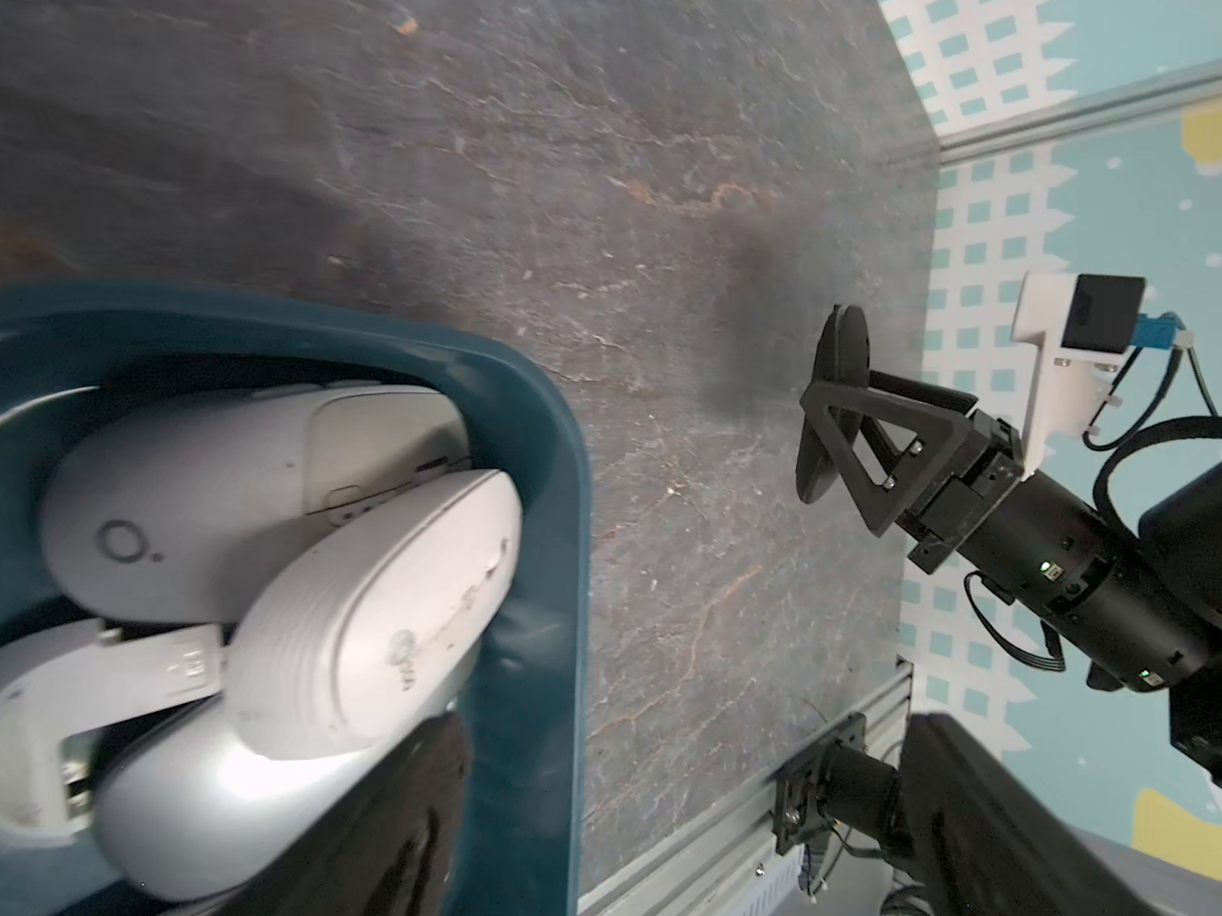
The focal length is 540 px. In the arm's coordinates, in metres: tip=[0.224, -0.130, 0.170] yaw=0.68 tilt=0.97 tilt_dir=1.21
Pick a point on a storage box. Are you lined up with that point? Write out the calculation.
Storage box: at (558, 495)
Where the gripper would land if lowered vertically: (423, 631)
Gap right in the picture ≈ 0.055 m
Gap up in the picture ≈ 0.030 m
Picture right, in the arm's axes = (cos(yaw), sin(yaw)) = (cos(0.68), sin(0.68)) = (0.778, 0.629)
Picture up, in the arm's axes = (-sin(yaw), cos(yaw)) = (-0.629, 0.778)
Move = gap right * picture right + gap up * picture up = 0.055 * (0.778, 0.629) + 0.030 * (-0.629, 0.778) = (0.024, 0.058) m
New position = tip + move = (0.224, -0.130) + (0.024, 0.058) = (0.248, -0.072) m
Distance to move = sqrt(0.024^2 + 0.058^2) = 0.063 m
Lined up (within 0.02 m)? 0.063 >= 0.02, so no
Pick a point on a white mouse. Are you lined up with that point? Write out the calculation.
White mouse: at (234, 495)
Where the gripper would land if lowered vertically: (423, 631)
Gap right in the picture ≈ -0.035 m
Gap up in the picture ≈ 0.038 m
Picture right, in the arm's axes = (cos(yaw), sin(yaw)) = (cos(0.68), sin(0.68)) = (0.778, 0.629)
Picture up, in the arm's axes = (-sin(yaw), cos(yaw)) = (-0.629, 0.778)
Move = gap right * picture right + gap up * picture up = -0.035 * (0.778, 0.629) + 0.038 * (-0.629, 0.778) = (-0.051, 0.008) m
New position = tip + move = (0.224, -0.130) + (-0.051, 0.008) = (0.173, -0.122) m
Distance to move = sqrt((-0.051)^2 + 0.008^2) = 0.052 m
Lined up (within 0.02 m)? 0.052 >= 0.02, so no
